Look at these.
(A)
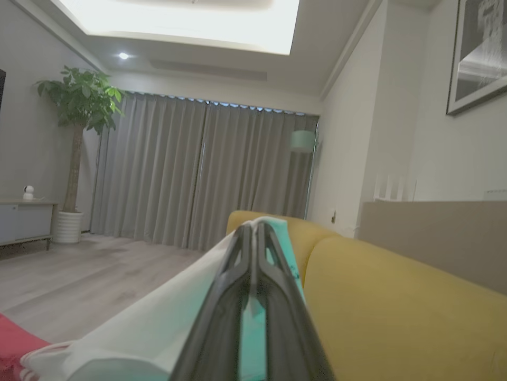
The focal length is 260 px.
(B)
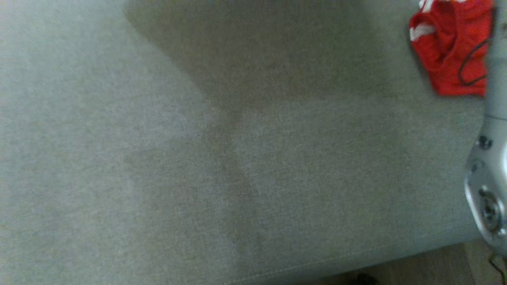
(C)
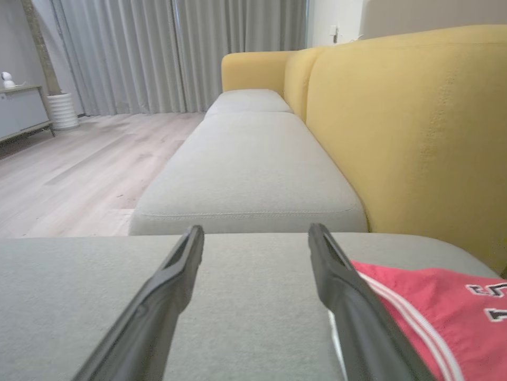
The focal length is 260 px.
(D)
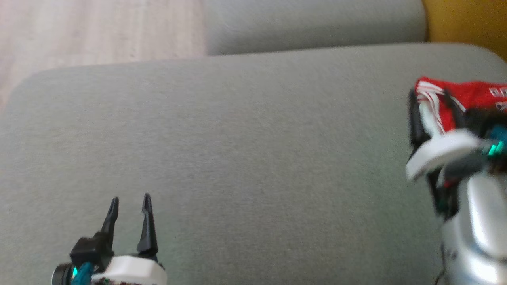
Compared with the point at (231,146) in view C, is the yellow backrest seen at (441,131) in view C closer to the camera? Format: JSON {"answer": true}
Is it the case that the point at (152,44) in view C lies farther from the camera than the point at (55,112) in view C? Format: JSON {"answer": true}
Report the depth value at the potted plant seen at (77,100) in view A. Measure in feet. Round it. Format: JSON {"answer_ft": 9}
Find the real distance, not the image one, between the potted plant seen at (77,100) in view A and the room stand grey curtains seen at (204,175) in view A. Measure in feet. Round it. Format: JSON {"answer_ft": 5}
